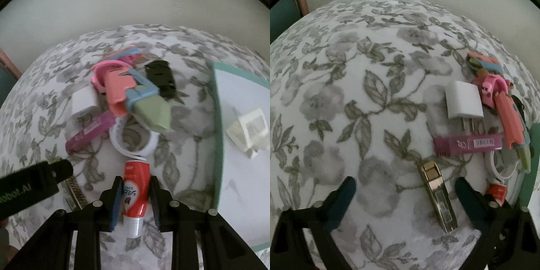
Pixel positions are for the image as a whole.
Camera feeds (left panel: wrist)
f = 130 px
How far is the spot at pixel (x=83, y=217) from me, looking through this camera?
About 6.0 cm

Depth-wise, which is further back, the red tube at pixel (x=135, y=184) or the tray at pixel (x=217, y=133)?
The tray

Given the spot at pixel (x=136, y=105) and the spot at pixel (x=111, y=216), return the one farther from the camera.
The spot at pixel (x=136, y=105)

What is the depth value of the spot at pixel (x=151, y=125)?
About 9.8 cm

What distance is the spot at pixel (x=169, y=240) from the camera at?
About 9.4 cm

Depth of the spot at pixel (x=210, y=189) from the viewer?
About 10.7 cm

